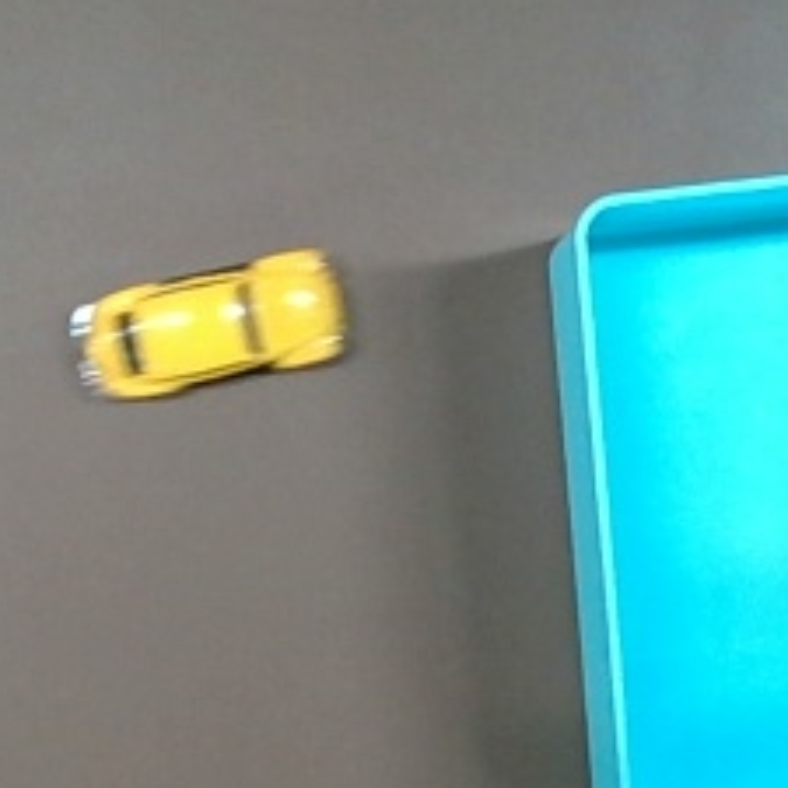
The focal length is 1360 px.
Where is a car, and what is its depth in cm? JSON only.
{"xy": [271, 313], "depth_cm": 57.1}
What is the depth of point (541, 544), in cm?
59.7
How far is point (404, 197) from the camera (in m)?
0.58
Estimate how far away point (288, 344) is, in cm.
57.5
